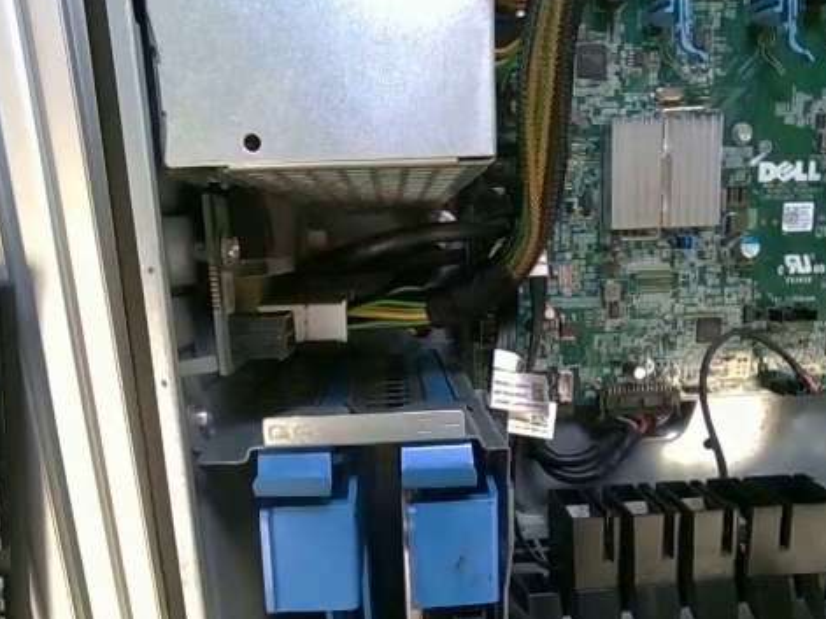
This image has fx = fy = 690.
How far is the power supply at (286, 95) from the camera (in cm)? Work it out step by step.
Physical span ≈ 6.1 cm
Endpoints: (158, 95), (493, 95)
Span in the image = 493 − 158 = 335 px
Distance from the camera = focal length × physical span / span in the image = 690 × 6.1 / 335 = 12.6 cm
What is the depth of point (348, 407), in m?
0.180
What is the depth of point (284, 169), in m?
0.130
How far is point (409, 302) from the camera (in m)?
0.211
